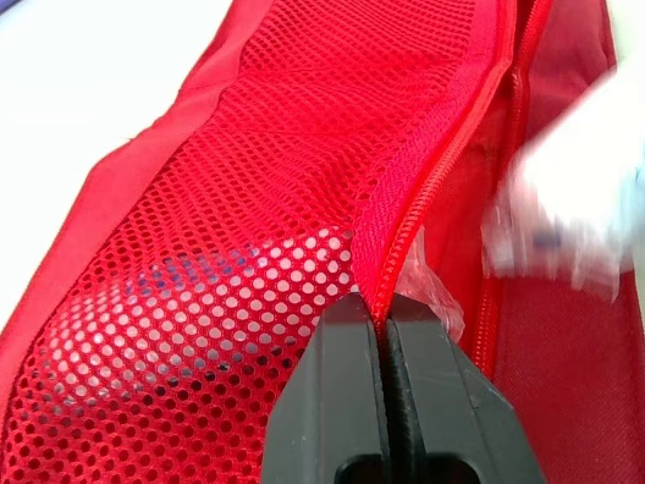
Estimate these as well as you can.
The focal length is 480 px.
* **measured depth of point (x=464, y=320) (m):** 0.120
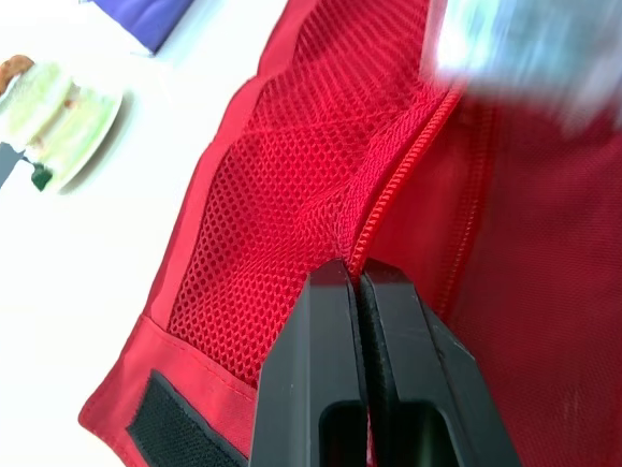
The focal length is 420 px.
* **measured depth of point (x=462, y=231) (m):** 0.110
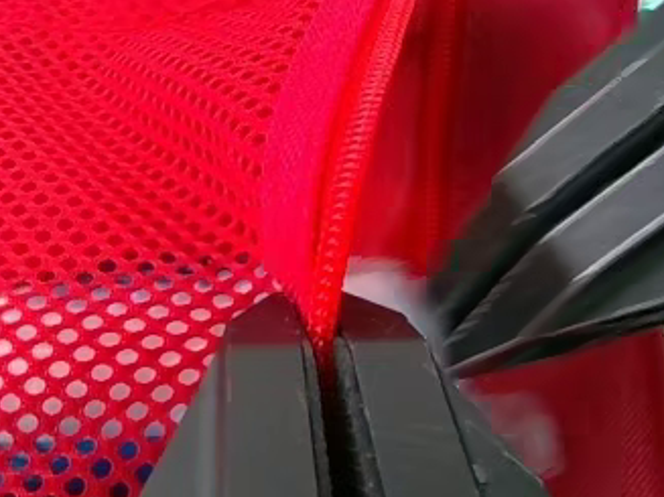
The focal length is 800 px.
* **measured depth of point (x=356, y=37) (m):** 0.117
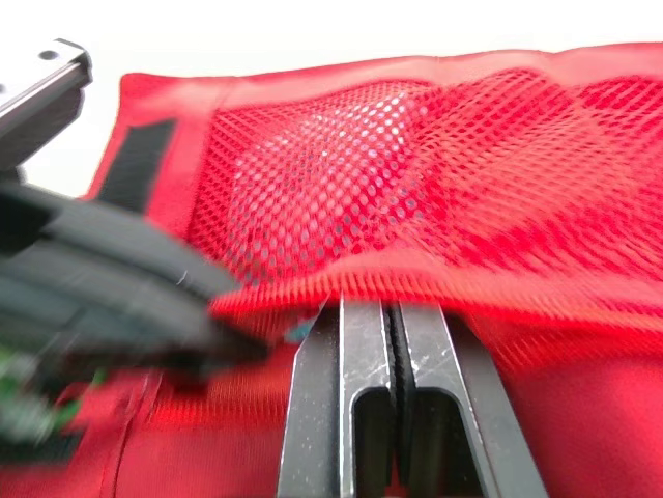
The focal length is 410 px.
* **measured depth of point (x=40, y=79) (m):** 0.112
